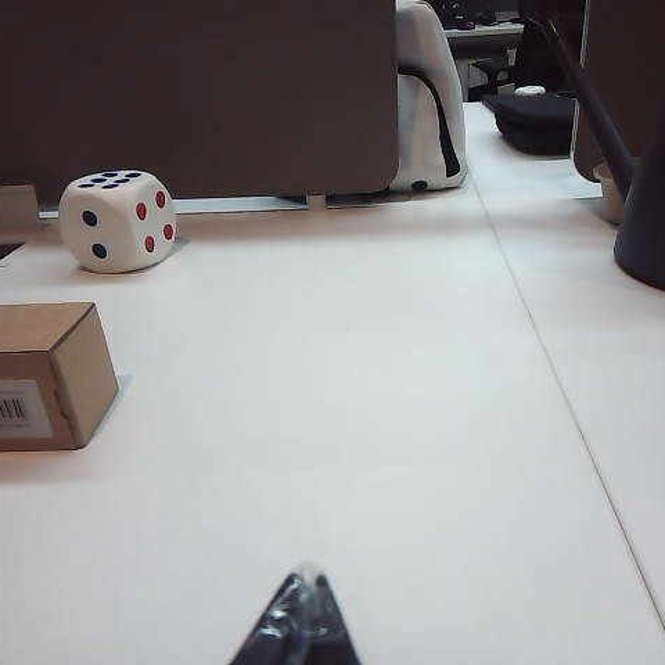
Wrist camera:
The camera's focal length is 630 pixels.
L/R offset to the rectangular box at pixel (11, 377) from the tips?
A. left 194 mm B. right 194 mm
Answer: A. left 194 mm
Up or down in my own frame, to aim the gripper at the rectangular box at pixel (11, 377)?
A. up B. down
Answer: B. down
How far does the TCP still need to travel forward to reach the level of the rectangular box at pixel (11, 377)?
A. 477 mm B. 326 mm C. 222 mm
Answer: C. 222 mm
